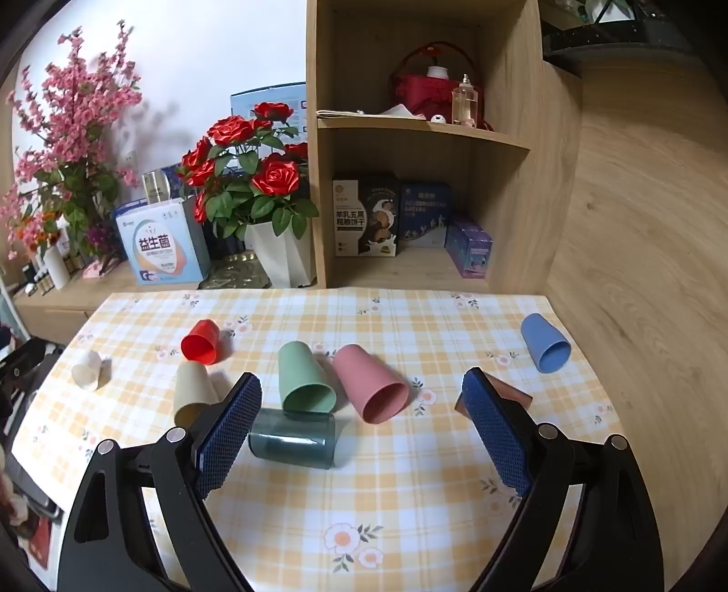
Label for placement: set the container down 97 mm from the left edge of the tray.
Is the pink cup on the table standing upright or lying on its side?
The pink cup is lying on its side.
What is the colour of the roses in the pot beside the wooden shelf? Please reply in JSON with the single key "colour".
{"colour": "red"}
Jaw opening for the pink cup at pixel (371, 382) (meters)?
0.067 m.
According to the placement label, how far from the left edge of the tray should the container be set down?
The container should be set down 97 mm from the left edge of the tray.
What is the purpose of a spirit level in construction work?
A spirit level is used to check whether a surface is perfectly horizontal or vertical.
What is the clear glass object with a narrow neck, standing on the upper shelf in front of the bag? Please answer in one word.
Bottle
